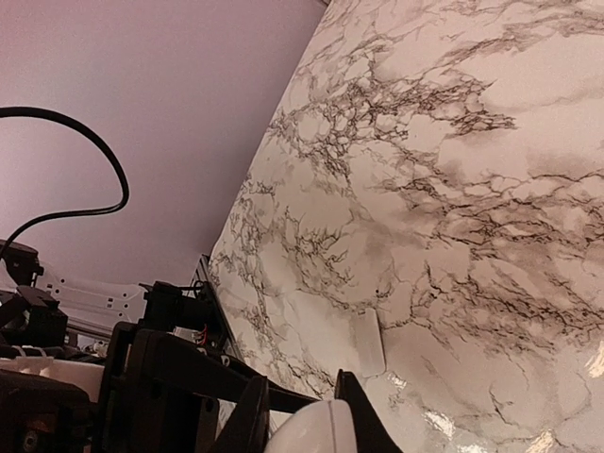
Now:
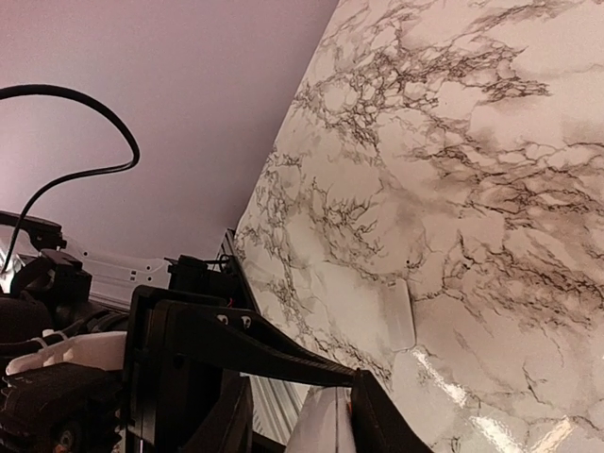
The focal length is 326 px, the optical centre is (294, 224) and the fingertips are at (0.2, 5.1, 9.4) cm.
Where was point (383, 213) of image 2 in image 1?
[353, 244]
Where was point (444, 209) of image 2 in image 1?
[412, 240]
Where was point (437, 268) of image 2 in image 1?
[405, 297]
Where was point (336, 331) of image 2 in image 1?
[309, 358]
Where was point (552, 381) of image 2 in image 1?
[518, 403]
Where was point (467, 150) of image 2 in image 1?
[435, 182]
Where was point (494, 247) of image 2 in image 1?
[459, 277]
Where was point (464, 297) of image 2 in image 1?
[432, 325]
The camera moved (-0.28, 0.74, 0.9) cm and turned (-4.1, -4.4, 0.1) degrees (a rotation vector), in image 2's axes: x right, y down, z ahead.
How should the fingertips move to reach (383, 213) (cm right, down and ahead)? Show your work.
In image 1: (353, 244)
Lens distortion: small
Corrected for the turn = (353, 244) rotated by (4.1, 4.4, -0.1) degrees = (379, 221)
Parallax in y = 221 - 213 = 8 px, too small to triangulate
Estimated depth ≈ 32.1 cm
Right of the camera ≈ 9.0 cm
Down from the camera ≈ -1.1 cm
From the fingertips = (right, down, depth) - fingertips = (9.0, -1.1, 32.1) - (0.2, 5.1, 9.4) = (8.8, -6.2, 22.7) cm
Between the fingers? no
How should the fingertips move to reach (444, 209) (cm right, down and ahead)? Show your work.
In image 1: (412, 240)
Lens distortion: small
Corrected for the turn = (412, 240) rotated by (4.1, 4.4, -0.1) degrees = (441, 217)
Parallax in y = 217 - 209 = 8 px, too small to triangulate
Estimated depth ≈ 25.3 cm
Right of the camera ≈ 12.6 cm
Down from the camera ≈ -1.3 cm
From the fingertips = (right, down, depth) - fingertips = (12.6, -1.3, 25.3) - (0.2, 5.1, 9.4) = (12.4, -6.4, 15.9) cm
Between the fingers? no
